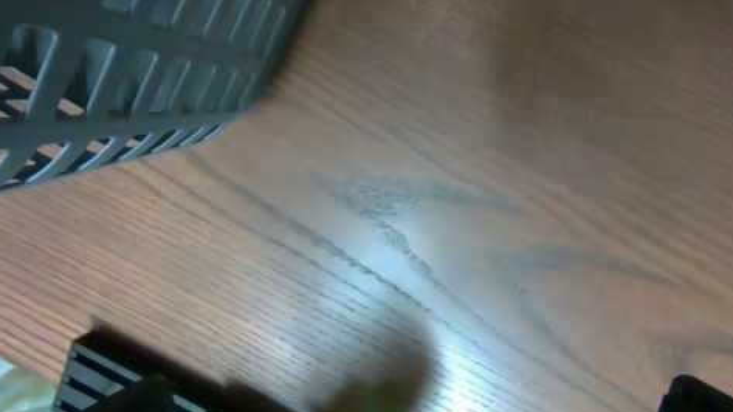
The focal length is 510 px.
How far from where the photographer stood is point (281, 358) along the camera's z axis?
0.342 metres

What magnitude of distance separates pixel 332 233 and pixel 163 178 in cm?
11.8

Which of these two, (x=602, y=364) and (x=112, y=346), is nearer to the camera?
(x=602, y=364)

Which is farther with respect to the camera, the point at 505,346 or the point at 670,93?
the point at 505,346

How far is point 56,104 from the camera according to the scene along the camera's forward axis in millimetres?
159

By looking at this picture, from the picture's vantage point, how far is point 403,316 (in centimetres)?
31.9

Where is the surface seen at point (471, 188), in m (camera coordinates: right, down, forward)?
(0.063, -0.010, 0.299)

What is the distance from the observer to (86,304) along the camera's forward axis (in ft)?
1.211

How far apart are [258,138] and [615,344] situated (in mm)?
256

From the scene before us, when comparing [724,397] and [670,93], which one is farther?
[670,93]

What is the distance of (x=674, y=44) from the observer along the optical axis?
0.264 metres

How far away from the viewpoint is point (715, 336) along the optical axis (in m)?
0.278

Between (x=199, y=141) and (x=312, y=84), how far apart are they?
0.245 ft

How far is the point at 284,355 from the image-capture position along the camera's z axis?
0.341 m

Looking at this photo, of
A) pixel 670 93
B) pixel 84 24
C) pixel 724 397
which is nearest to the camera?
pixel 724 397

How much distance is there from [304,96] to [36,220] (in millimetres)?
212

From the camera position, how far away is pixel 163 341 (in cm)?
36.0

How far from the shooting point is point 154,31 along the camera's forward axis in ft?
0.599

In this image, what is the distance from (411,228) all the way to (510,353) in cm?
10.1

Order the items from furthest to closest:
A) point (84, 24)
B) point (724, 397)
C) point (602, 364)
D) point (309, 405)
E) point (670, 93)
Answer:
1. point (309, 405)
2. point (602, 364)
3. point (670, 93)
4. point (84, 24)
5. point (724, 397)

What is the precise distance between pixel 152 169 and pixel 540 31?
256mm

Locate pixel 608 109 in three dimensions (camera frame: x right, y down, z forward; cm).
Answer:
(13.7, -5.5, 27.6)

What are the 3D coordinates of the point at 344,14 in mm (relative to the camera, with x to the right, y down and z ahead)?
(-12, -112, 302)
